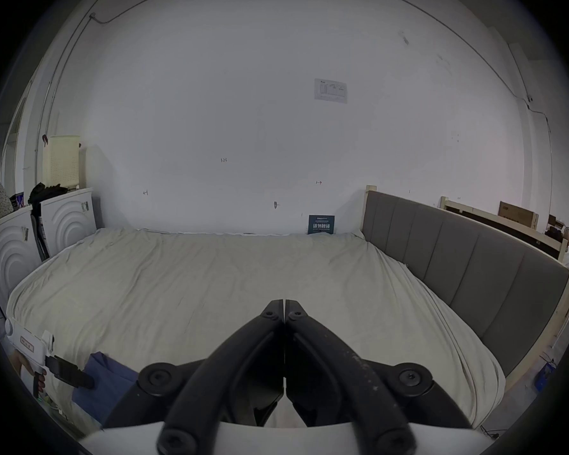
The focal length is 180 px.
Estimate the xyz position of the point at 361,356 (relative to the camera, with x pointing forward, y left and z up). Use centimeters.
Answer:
(32.7, -17.7, -30.3)

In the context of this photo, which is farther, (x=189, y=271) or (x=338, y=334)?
(x=189, y=271)

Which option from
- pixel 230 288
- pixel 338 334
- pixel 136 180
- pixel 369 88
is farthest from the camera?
pixel 136 180

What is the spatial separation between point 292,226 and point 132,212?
126.8cm

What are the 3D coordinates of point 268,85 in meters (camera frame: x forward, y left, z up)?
(0.922, 0.106, 0.907)

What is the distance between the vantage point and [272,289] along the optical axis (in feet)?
1.916

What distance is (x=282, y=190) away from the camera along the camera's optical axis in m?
1.133

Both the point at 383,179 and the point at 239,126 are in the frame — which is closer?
the point at 239,126

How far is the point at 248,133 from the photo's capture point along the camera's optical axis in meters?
1.014

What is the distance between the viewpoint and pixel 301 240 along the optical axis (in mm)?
1040

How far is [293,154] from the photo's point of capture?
106.9 cm

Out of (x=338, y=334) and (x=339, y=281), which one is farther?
(x=339, y=281)

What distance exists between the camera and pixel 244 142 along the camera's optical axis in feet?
3.380

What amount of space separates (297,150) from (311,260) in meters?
0.689

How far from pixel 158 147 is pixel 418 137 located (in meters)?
1.935

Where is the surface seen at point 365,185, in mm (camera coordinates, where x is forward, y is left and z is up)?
(1143, -560, 286)

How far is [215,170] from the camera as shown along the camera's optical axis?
1.068 m

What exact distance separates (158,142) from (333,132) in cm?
120.0

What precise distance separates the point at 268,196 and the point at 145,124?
3.573 ft

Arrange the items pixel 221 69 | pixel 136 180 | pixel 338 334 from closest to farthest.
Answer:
1. pixel 338 334
2. pixel 221 69
3. pixel 136 180

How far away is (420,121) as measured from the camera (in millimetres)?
1002

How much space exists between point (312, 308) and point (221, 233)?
0.884 m

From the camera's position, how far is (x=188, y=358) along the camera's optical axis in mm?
304
